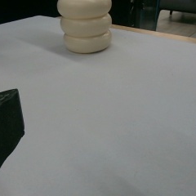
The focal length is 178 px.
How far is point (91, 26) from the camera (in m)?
0.325
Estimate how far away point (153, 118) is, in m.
0.199
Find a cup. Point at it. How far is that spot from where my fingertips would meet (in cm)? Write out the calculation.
Where the fingertips would meet: pixel (111, 108), depth ≈ 11.2 cm
Cup: pixel (86, 25), depth ≈ 32.2 cm
Forward = object depth - fingertip depth = 32.2 - 11.2 = 21.0 cm
Right of the fingertips ≈ -3.0 cm
Down from the fingertips ≈ -13.7 cm
Total distance = sqrt(forward^2 + right^2 + down^2) = sqrt(21.0^2 + (-3.0)^2 + (-13.7)^2) = 25.3 cm
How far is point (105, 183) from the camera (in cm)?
14.1
